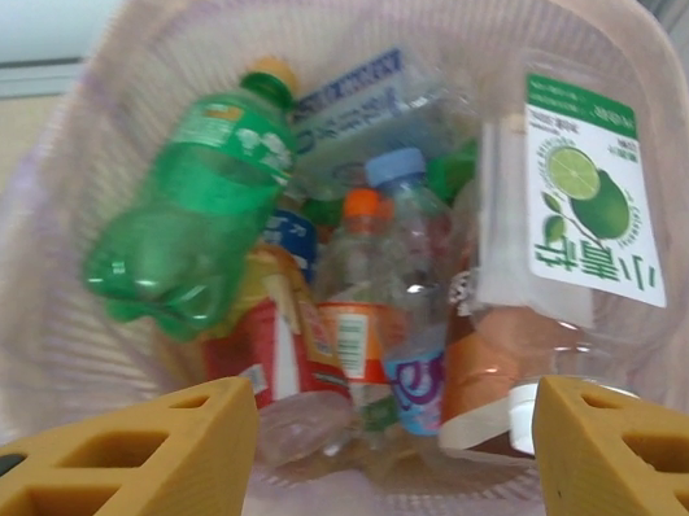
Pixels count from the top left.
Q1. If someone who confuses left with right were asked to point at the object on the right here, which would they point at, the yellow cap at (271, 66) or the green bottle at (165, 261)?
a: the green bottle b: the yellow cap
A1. a: the green bottle

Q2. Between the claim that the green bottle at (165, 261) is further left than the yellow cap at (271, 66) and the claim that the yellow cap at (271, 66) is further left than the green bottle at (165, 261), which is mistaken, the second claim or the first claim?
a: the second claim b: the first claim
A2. a: the second claim

